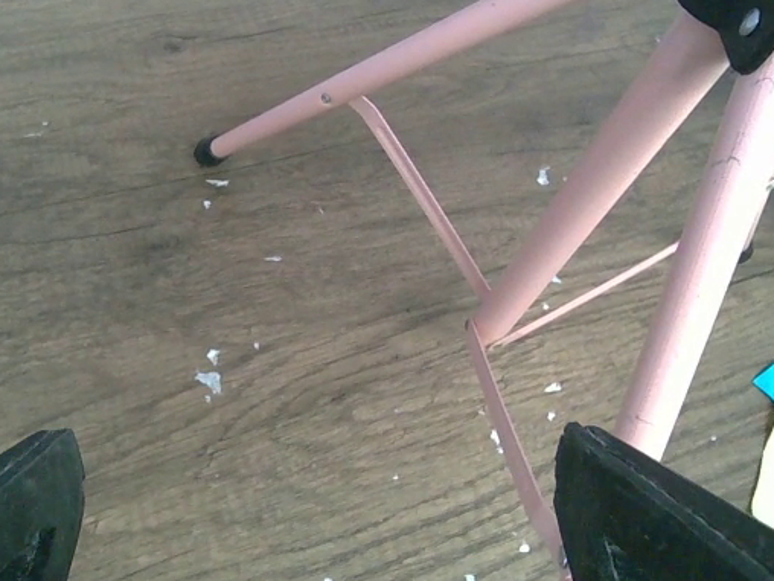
How distant is the stand leg seen at (x=686, y=64) from the gripper fingertips, in cm? Leave out the unit.
14.9
How distant is the pink leg seen at (x=758, y=125) from the gripper fingertips, in cm? Leave out the unit.
12.4
